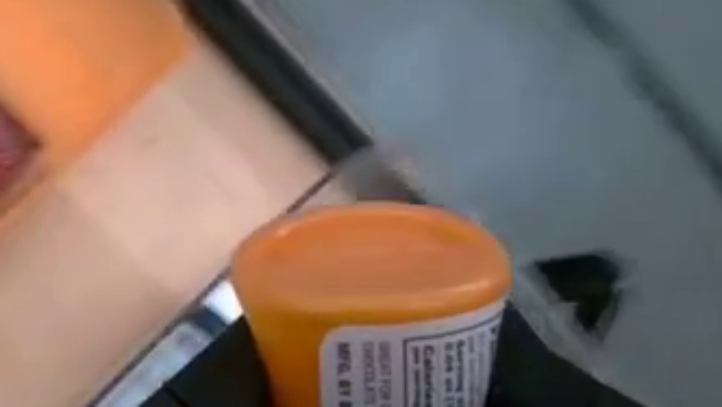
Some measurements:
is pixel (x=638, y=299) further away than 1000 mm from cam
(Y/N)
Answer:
Y
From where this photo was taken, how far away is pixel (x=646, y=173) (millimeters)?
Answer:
approximately 1734 mm
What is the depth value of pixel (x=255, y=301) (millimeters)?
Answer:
approximately 77 mm
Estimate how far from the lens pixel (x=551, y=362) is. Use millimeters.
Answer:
approximately 83 mm
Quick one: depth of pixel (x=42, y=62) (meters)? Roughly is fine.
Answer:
approximately 0.29 m
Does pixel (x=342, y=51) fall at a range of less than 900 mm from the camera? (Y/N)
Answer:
N
